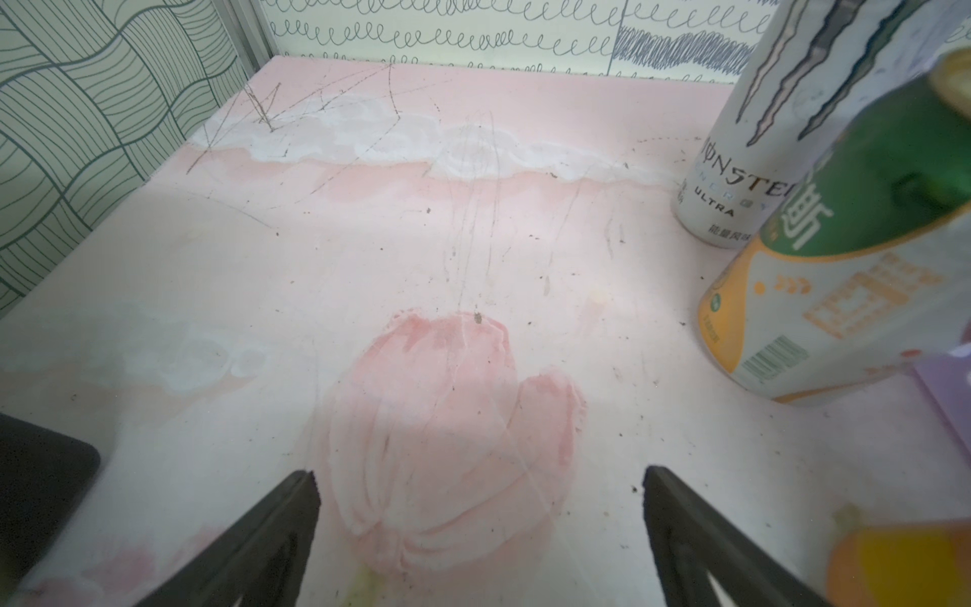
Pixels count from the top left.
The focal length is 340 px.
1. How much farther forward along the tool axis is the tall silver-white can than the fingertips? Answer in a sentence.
Only counting the approach direction, the tall silver-white can is forward of the fingertip plane by 9.3 centimetres.
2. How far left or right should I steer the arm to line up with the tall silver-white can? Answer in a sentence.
The lateral shift required before the jaws line up with the tall silver-white can is 13.7 centimetres to the right.
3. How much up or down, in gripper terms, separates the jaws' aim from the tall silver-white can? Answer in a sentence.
Viewed through the wrist-mounted camera, the tall silver-white can is displaced vertically from the gripper's boresight by 10.7 centimetres up.
